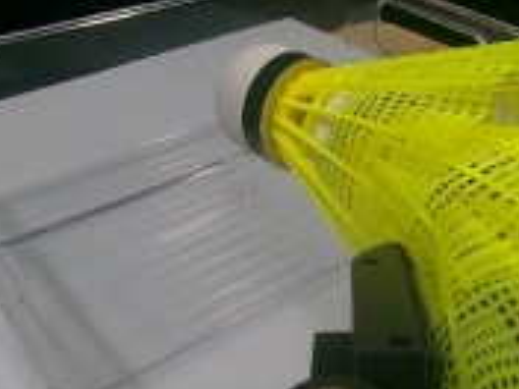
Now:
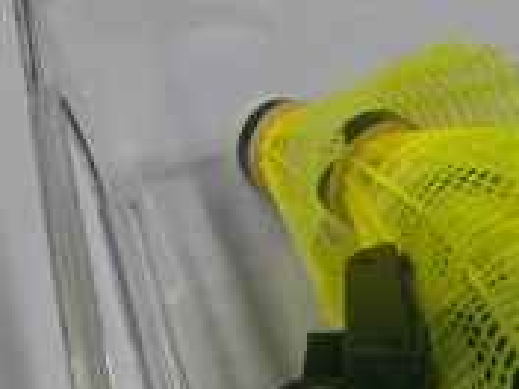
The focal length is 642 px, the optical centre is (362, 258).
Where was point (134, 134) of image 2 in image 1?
out of view
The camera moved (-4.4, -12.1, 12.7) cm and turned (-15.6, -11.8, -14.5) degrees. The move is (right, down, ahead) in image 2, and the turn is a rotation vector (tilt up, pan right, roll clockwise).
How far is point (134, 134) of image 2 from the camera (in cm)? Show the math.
Match in image 1: out of view, so can't triangulate
Depth ≈ 20.2 cm
